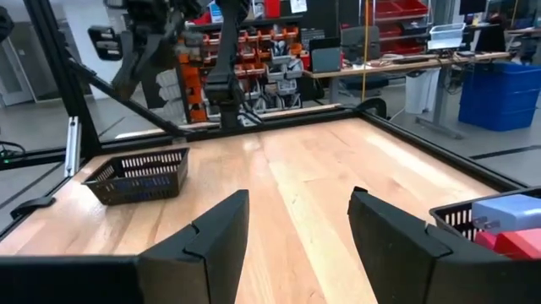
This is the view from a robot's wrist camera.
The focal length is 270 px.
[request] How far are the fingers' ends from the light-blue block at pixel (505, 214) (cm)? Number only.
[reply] 25
